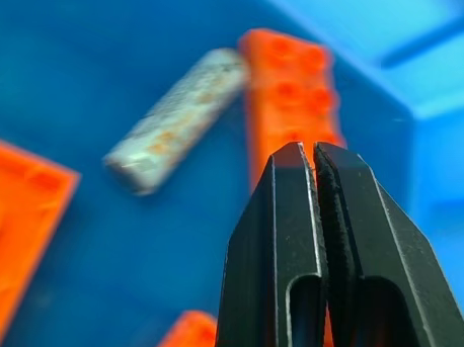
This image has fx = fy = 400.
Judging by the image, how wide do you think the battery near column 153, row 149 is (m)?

0.016 metres

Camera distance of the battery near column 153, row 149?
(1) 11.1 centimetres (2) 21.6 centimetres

1

